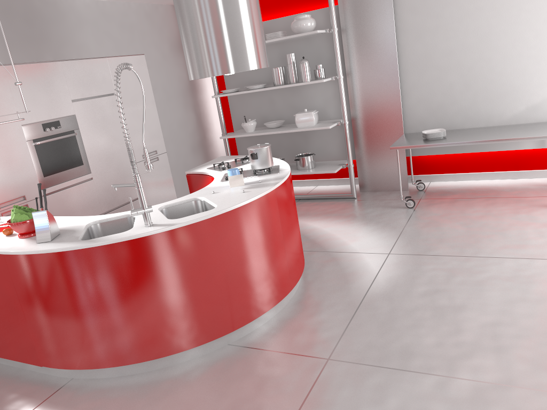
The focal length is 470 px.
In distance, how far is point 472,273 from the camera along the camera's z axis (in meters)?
3.43

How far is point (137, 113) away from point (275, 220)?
9.64 feet

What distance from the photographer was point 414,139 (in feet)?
16.4

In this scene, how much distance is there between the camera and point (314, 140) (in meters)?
6.02

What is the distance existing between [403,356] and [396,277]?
39.1 inches

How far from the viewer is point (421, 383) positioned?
2405 millimetres

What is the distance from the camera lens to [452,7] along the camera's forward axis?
4875mm

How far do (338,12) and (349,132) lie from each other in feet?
4.50

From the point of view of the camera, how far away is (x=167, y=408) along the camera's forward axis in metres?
2.54

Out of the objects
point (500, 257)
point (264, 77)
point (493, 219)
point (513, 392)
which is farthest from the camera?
point (264, 77)

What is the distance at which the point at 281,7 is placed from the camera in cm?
597

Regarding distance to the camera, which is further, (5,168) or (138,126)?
(138,126)

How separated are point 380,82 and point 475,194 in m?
1.62

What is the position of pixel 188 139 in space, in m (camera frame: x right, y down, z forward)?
(-1.12, -0.87, 6.24)

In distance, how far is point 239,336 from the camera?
3.09 m

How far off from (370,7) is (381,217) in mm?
2290

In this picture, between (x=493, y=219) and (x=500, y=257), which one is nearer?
(x=500, y=257)

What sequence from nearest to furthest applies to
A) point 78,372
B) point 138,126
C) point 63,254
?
point 63,254, point 78,372, point 138,126

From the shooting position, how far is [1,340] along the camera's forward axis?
10.2 ft

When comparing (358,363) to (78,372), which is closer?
(358,363)

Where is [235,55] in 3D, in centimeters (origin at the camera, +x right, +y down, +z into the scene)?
(-27, -109, 344)

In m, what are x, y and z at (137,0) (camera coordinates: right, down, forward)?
(-1.52, -2.29, 5.29)

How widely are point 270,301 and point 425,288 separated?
1.10 metres
